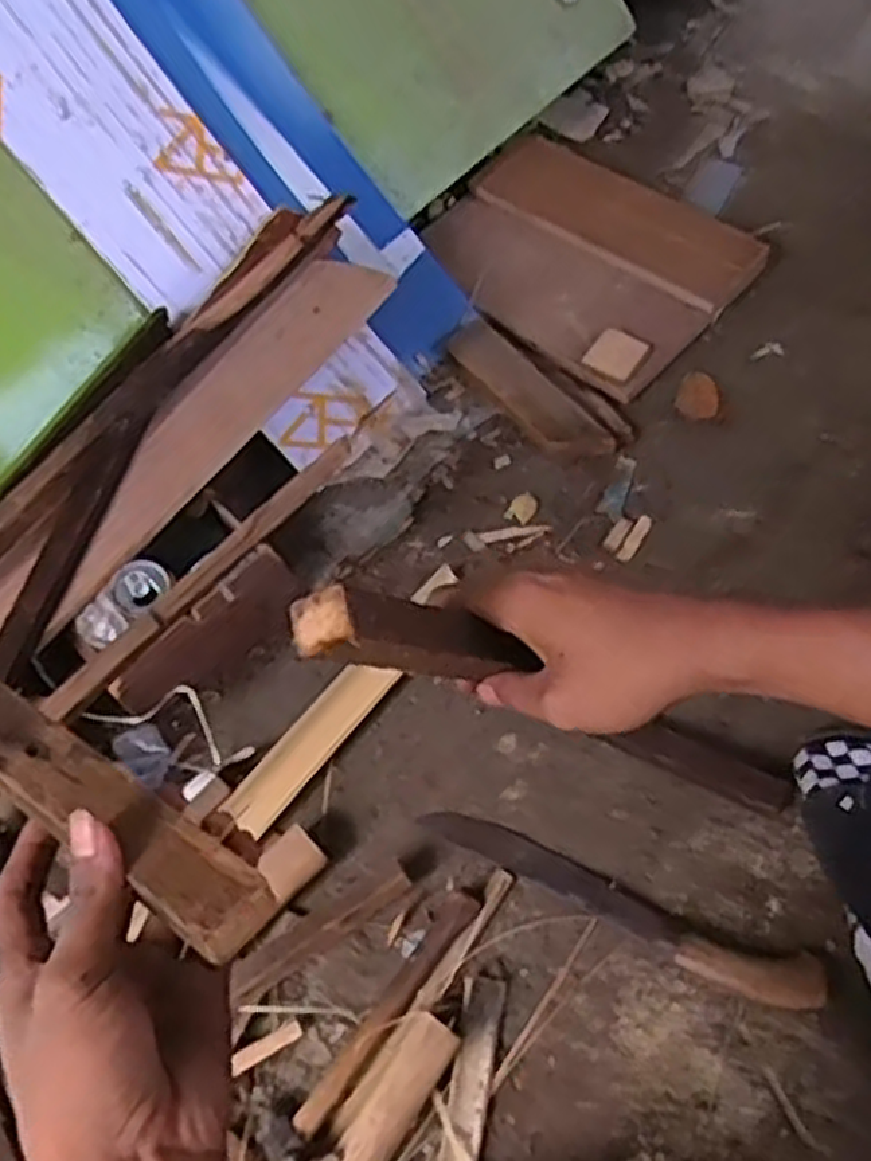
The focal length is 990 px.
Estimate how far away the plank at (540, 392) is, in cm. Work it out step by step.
Edges: (454, 332), (595, 456)
Real size ~ 20.9 cm
Apparent size = sqrt((595 - 454)**2 + (456 - 332)**2) = 188 px
Depth = focal length * real size / apparent size = 990 * 20.9 / 188 = 110.1 cm
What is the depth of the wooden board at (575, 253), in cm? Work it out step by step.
Edges: (475, 178), (703, 332)
Real size ~ 33.3 cm
Apparent size = sqrt((703 - 475)**2 + (332 - 178)**2) = 275 px
Depth = focal length * real size / apparent size = 990 * 33.3 / 275 = 119.9 cm
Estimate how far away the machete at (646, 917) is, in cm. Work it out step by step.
Edges: (420, 823), (830, 994)
Real size ~ 38.2 cm
Apparent size = sqrt((830 - 420)**2 + (994 - 823)**2) = 444 px
Depth = focal length * real size / apparent size = 990 * 38.2 / 444 = 85.2 cm
